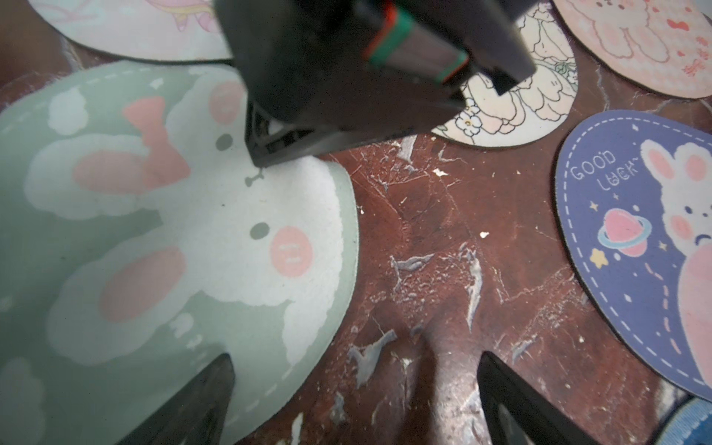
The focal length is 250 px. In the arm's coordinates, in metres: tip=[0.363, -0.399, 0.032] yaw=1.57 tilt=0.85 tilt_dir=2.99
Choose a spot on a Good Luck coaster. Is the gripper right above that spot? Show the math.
Good Luck coaster: at (635, 231)
Spot straight below the gripper: (350, 357)
Offset right in the image ≈ 0.175 m
Offset up in the image ≈ 0.062 m
Image right, in the arm's axes = (cos(yaw), sin(yaw)) = (cos(1.57), sin(1.57)) = (0.001, 1.000)
Image up, in the arm's axes = (-sin(yaw), cos(yaw)) = (-1.000, 0.001)
Move = offset right · image right + offset up · image up = 0.175 · (0.001, 1.000) + 0.062 · (-1.000, 0.001) = (-0.062, 0.175) m
Target = tip + move = (0.363, -0.399) + (-0.062, 0.175) = (0.301, -0.224) m
Distance to move = √((-0.062)² + 0.175²) = 0.186 m
Lined up (within 0.02 m)? 0.186 ≥ 0.02, so no
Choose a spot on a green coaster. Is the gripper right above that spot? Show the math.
Green coaster: at (173, 238)
Spot straight below the gripper: (350, 357)
Offset right in the image ≈ -0.079 m
Offset up in the image ≈ 0.046 m
Image right, in the arm's axes = (cos(yaw), sin(yaw)) = (cos(1.57), sin(1.57)) = (0.001, 1.000)
Image up, in the arm's axes = (-sin(yaw), cos(yaw)) = (-1.000, 0.001)
Move = offset right · image right + offset up · image up = -0.079 · (0.001, 1.000) + 0.046 · (-1.000, 0.001) = (-0.046, -0.079) m
Target = tip + move = (0.363, -0.399) + (-0.046, -0.079) = (0.317, -0.478) m
Distance to move = √((-0.046)² + (-0.079)²) = 0.091 m
Lined up (within 0.02 m)? 0.091 ≥ 0.02, so no
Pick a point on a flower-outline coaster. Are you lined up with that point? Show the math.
Flower-outline coaster: at (513, 99)
Spot straight below the gripper: (350, 357)
Offset right in the image ≈ 0.110 m
Offset up in the image ≈ 0.146 m
Image right, in the arm's axes = (cos(yaw), sin(yaw)) = (cos(1.57), sin(1.57)) = (0.001, 1.000)
Image up, in the arm's axes = (-sin(yaw), cos(yaw)) = (-1.000, 0.001)
Move = offset right · image right + offset up · image up = 0.110 · (0.001, 1.000) + 0.146 · (-1.000, 0.001) = (-0.146, 0.110) m
Target = tip + move = (0.363, -0.399) + (-0.146, 0.110) = (0.217, -0.289) m
Distance to move = √((-0.146)² + 0.110²) = 0.183 m
Lined up (within 0.02 m)? 0.183 ≥ 0.02, so no
